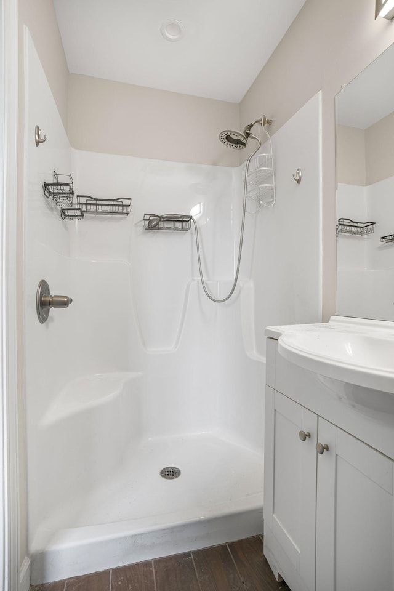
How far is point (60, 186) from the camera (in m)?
1.504
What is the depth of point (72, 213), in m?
1.812
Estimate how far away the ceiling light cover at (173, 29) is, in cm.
162.1
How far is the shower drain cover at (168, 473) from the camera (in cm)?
165.2
